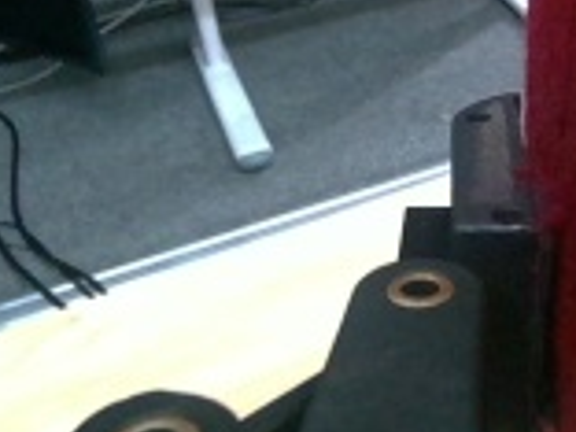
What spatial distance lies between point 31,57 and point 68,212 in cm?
58.8

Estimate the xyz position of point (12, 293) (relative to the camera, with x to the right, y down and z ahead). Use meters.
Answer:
(-0.416, 0.116, 1.389)

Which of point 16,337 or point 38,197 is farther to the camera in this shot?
point 38,197

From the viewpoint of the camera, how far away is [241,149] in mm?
1521

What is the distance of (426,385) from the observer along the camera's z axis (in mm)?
64

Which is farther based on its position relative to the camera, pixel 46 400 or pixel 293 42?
pixel 293 42

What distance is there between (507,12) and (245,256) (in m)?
1.525

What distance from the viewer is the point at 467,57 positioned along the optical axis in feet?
5.605

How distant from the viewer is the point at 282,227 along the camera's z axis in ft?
4.595

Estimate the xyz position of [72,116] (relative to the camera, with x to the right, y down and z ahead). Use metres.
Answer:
(-0.425, -0.208, 1.743)

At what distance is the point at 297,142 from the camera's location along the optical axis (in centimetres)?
157.0

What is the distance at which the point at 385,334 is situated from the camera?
0.071 metres

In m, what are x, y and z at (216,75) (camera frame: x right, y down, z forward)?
(-0.143, -0.295, 1.722)

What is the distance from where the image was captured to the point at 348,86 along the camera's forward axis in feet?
5.546

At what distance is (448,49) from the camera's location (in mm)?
1744

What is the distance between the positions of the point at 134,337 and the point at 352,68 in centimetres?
134.5

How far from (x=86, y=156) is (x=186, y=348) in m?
1.234

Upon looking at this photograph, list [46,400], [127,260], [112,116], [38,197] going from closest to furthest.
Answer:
[46,400], [127,260], [38,197], [112,116]

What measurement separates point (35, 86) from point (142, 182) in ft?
1.513

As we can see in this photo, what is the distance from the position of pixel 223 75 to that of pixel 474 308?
1.680m

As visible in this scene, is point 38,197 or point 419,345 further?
point 38,197

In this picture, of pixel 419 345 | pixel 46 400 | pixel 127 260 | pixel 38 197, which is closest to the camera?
pixel 419 345

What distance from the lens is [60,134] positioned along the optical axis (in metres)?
1.704
